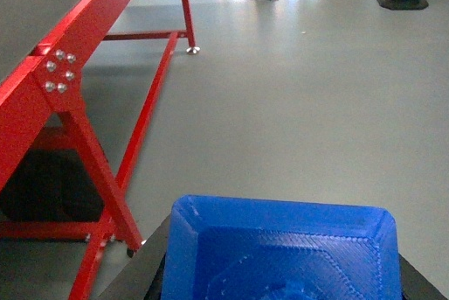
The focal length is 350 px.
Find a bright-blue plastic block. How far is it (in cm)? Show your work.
Pixel: (258, 268)
Opposite edges: (165, 266), (398, 266)
Span in pixels = 398 - 165 = 233 px
True span ≈ 4.3 cm
Depth = focal length * true span / span in pixels = 350 * 4.3 / 233 = 6.5 cm
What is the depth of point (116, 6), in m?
1.005
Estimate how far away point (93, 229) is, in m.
1.139
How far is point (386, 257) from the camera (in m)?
0.064
